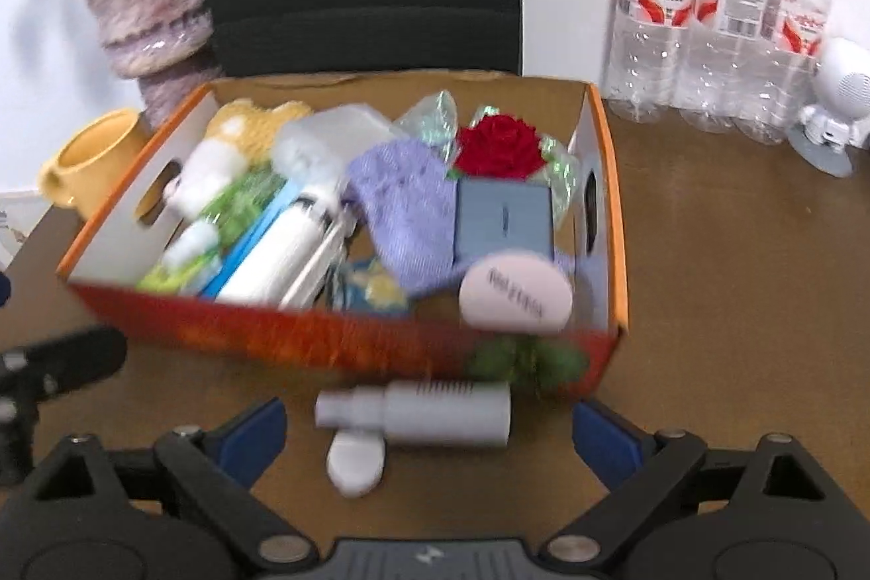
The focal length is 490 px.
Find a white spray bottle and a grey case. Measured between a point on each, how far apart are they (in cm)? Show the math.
White spray bottle: at (425, 413), depth ≈ 22.6 cm
Grey case: at (501, 221), depth ≈ 27.7 cm
Gap in the image plane ≈ 10.5 cm
Depth gap = 27.7 − 22.6 = 5.1 cm
Distance = √(gap in the image plane² + depth gap²) = √(10.5² + 5.1²) = 11.7 cm
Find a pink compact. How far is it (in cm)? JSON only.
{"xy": [514, 297], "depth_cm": 23.3}
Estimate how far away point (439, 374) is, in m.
0.241
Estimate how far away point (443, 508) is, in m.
0.220
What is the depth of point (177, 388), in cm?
27.1
